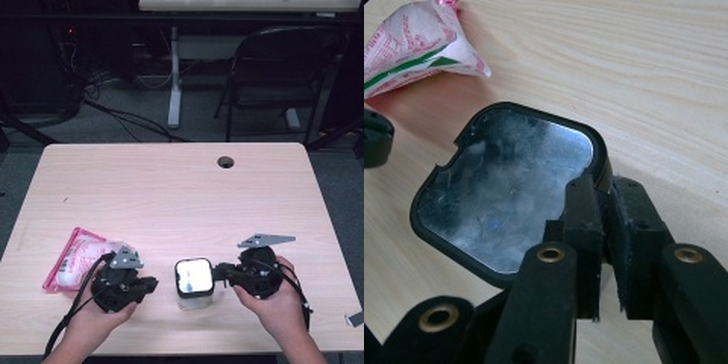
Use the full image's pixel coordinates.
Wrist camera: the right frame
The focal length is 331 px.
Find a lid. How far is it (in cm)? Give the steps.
Position in the image: (507, 185)
Opposite edges: (459, 262), (564, 119)
Span in the image = √((564 - 459)² + (262 - 119)²) = 177 px
True span ≈ 7.2 cm
Depth = focal length · true span / span in the image = 331 · 7.2 / 177 = 13.5 cm
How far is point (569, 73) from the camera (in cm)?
28.0
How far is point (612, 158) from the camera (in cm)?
23.1
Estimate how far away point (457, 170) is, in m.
0.145
